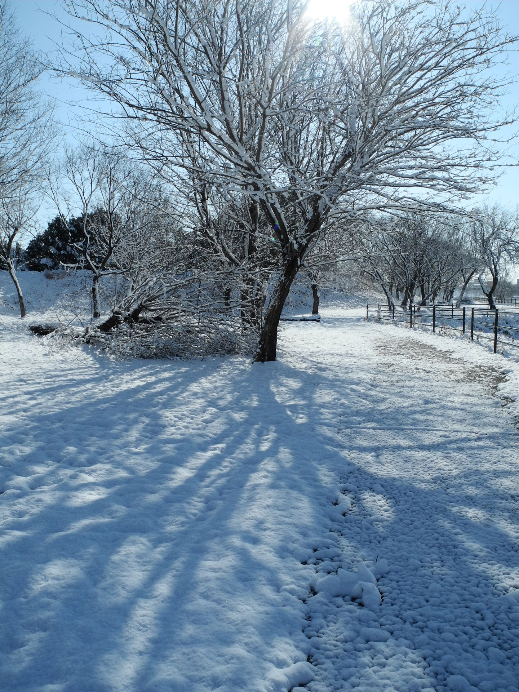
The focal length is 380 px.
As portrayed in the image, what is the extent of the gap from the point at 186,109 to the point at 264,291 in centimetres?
527

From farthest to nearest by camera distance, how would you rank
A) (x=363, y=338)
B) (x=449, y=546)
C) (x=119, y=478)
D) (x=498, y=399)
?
(x=363, y=338) > (x=498, y=399) > (x=119, y=478) > (x=449, y=546)

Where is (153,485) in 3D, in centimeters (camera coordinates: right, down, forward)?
(-105, 138, 376)

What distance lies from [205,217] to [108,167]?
7310 mm

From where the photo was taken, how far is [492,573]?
2.65 m

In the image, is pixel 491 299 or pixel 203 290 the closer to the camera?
pixel 203 290

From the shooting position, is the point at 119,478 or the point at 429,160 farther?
the point at 429,160

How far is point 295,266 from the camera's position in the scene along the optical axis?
30.7ft

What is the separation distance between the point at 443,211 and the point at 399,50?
3266 millimetres

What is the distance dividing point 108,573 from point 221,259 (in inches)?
381

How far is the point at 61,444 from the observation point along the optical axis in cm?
439

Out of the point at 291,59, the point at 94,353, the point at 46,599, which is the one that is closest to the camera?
the point at 46,599

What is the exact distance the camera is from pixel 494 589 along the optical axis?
2.52 m

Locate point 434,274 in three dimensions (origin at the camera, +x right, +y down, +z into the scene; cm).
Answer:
(1799, -736, 3906)

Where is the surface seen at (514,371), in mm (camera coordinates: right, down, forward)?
(5519, 549, 8211)

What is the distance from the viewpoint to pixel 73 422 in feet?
16.6

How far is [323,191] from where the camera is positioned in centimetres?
807

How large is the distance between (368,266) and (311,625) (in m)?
12.1

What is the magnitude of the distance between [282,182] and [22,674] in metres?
10.1

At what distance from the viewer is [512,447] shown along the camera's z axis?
4598mm

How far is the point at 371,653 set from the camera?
2084mm

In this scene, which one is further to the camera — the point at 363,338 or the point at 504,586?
the point at 363,338

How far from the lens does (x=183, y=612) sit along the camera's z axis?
89.2 inches
